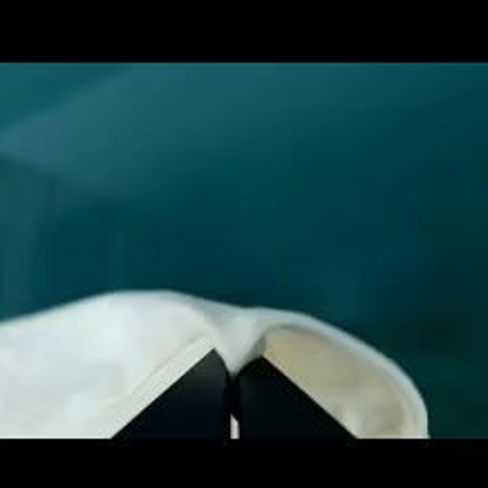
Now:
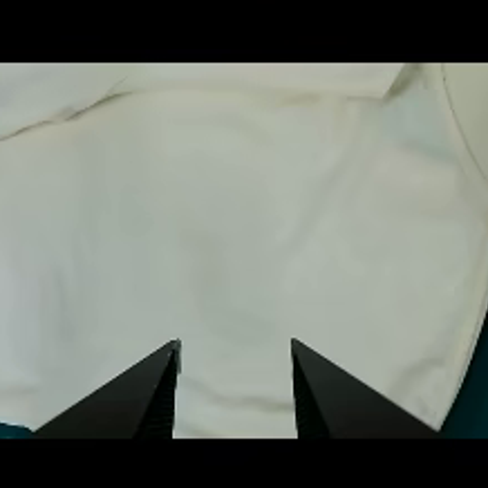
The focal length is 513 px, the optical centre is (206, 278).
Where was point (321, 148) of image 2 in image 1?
out of view
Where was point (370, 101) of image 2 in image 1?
out of view
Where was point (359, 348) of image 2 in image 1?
out of view
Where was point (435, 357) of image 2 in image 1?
out of view
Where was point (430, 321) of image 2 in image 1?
out of view
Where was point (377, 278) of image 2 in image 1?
out of view
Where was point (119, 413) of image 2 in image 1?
on the gripper
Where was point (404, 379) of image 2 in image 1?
out of view
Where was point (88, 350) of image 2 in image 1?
out of view
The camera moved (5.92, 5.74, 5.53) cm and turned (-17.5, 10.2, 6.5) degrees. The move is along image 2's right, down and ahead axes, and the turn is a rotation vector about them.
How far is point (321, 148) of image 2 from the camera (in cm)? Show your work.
Same point in image 1: out of view, so can't triangulate
Estimated depth: about 29.1 cm
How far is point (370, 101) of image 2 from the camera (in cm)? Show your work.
Same point in image 1: out of view, so can't triangulate
Estimated depth: about 27.5 cm
